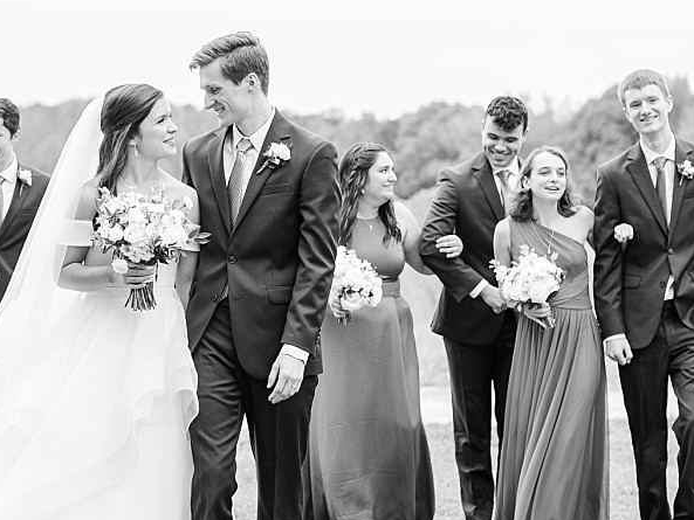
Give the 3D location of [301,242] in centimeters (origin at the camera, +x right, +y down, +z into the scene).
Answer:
(-20, -8, 714)

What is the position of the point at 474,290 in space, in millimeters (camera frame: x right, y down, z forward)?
(777, 183, 10305)

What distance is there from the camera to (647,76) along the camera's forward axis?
9.55 metres

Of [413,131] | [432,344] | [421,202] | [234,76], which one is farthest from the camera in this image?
[413,131]

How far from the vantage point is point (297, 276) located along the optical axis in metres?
7.09

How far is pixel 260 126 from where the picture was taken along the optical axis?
7176 mm

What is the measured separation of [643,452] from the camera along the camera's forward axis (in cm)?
963

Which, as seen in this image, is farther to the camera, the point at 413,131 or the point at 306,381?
the point at 413,131

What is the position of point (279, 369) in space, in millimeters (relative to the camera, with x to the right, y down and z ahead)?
(-286, 461, 6965)

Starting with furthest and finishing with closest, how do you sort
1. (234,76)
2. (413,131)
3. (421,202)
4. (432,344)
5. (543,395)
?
(413,131) → (421,202) → (432,344) → (543,395) → (234,76)

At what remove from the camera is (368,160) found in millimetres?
10594

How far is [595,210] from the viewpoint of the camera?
9.79 meters

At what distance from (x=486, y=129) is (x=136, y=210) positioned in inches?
164

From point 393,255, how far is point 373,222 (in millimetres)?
252

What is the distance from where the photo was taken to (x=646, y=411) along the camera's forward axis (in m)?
9.70

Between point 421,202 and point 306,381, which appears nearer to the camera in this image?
point 306,381

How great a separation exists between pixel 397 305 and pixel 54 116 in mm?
40169

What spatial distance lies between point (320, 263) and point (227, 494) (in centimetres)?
105

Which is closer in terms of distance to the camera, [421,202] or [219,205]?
[219,205]

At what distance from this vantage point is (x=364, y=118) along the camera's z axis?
52.0 meters

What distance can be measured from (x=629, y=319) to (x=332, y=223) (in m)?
2.99

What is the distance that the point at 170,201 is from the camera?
23.1 feet

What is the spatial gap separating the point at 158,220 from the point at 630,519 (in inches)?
239
